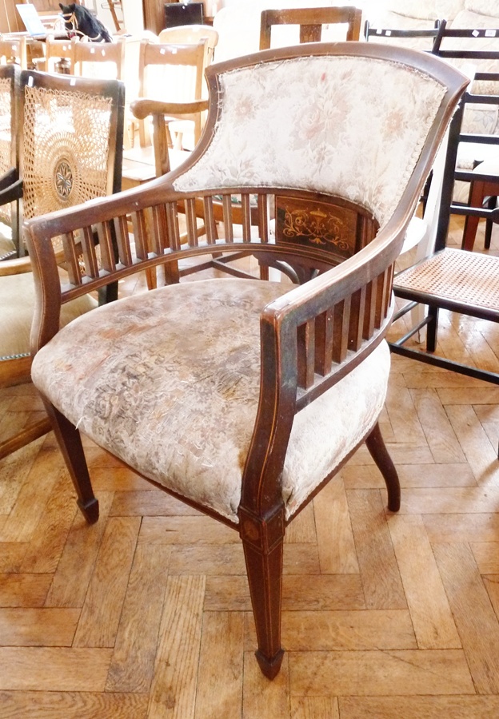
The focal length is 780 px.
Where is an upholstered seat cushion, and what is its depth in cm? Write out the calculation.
Position in the image: (197, 391)
Edge pixels: (41, 351), (365, 432)
Size in pixels = √((365 - 41)² + (432 - 351)²) = 334 px
Real size ≈ 49.5 cm
Distance = focal length · real size / size in pixels = 780 · 49.5 / 334 = 115.6 cm
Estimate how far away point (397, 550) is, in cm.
142.8
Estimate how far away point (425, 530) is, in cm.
146.7
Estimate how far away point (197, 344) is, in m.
1.216
